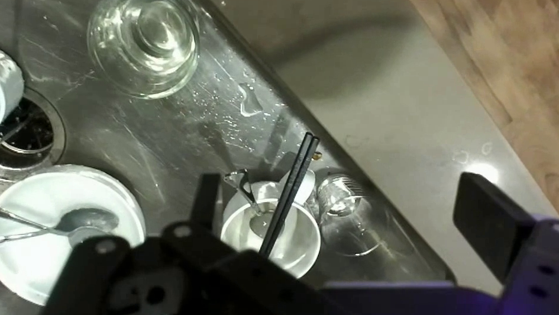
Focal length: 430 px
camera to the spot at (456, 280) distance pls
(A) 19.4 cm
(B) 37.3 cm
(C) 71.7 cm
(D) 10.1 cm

B

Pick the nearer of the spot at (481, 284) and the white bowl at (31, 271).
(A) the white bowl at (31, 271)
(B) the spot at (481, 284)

B

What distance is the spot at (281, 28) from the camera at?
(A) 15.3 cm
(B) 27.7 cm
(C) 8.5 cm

B

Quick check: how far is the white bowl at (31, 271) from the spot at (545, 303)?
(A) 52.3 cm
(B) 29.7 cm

A

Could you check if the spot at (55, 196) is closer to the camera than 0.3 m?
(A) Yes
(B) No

B

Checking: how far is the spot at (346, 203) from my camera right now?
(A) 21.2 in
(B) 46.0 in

A

